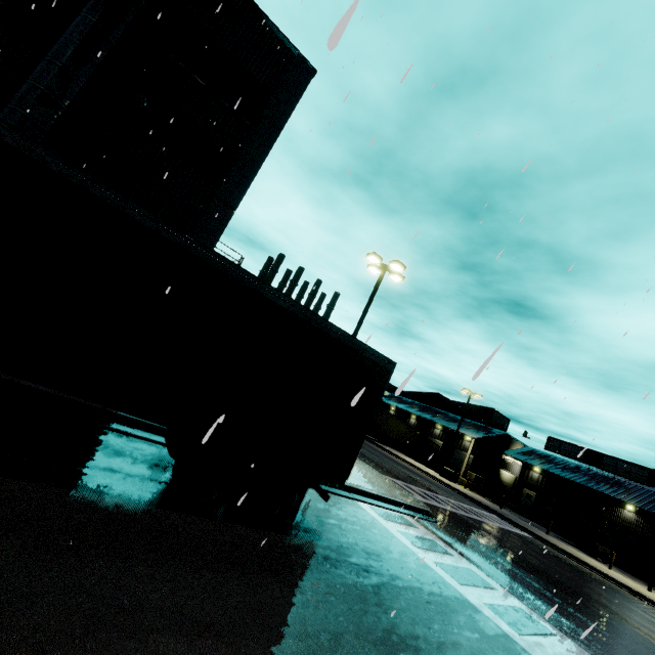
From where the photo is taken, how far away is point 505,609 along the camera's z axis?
25.3 ft

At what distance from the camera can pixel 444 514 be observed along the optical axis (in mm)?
16031

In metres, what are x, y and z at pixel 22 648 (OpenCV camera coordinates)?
(-2.32, 2.43, 2.48)

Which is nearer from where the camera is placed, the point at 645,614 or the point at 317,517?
the point at 317,517

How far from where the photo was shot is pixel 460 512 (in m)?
18.9

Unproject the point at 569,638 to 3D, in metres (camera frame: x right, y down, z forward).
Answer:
(5.78, 7.42, 7.82)

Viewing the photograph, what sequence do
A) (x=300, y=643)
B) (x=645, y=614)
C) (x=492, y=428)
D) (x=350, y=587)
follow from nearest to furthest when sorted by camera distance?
1. (x=300, y=643)
2. (x=350, y=587)
3. (x=645, y=614)
4. (x=492, y=428)

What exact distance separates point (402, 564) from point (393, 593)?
1686 millimetres

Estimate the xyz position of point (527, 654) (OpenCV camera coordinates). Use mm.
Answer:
(3709, 6061, 6070)

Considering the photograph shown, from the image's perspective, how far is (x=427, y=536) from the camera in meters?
10.7

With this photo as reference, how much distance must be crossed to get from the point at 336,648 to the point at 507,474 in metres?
47.3

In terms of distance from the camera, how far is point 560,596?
11156 mm

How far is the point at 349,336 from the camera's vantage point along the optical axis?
6.86 meters

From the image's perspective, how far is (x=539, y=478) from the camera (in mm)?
41625

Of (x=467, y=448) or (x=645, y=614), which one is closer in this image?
(x=645, y=614)

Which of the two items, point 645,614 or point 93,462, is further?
point 645,614

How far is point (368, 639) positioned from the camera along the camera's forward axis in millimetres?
4430

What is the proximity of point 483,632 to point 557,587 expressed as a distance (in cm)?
907

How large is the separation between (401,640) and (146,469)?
16.7ft

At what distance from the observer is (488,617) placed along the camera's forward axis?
22.5 feet

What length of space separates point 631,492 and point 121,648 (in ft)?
151

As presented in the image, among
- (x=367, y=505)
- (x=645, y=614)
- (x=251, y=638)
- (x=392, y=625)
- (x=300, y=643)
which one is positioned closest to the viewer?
(x=251, y=638)

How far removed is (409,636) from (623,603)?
1796 cm
